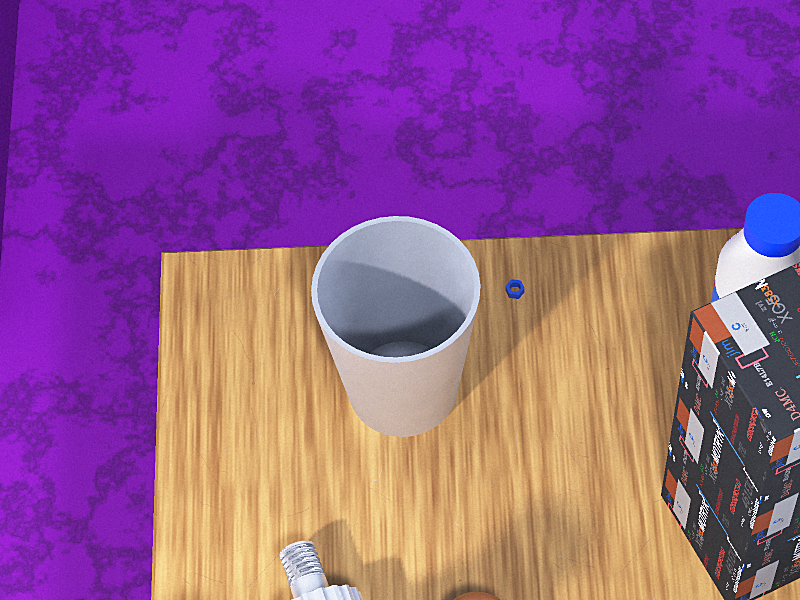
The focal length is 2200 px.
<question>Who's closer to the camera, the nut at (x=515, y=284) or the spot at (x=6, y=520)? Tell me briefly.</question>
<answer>The nut at (x=515, y=284) is the nearer one.</answer>
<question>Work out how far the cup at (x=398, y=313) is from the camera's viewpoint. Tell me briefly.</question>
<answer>Close to 1.22 meters.</answer>
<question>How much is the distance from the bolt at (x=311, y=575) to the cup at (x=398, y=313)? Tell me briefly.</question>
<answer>About 0.16 meters apart.</answer>
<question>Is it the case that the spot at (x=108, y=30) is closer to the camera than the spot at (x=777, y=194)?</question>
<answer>no</answer>
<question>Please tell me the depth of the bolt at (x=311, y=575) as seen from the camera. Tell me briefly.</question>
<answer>It's 1.14 meters away.</answer>
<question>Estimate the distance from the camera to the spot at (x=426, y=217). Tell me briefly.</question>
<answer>Approximately 2.36 meters.</answer>
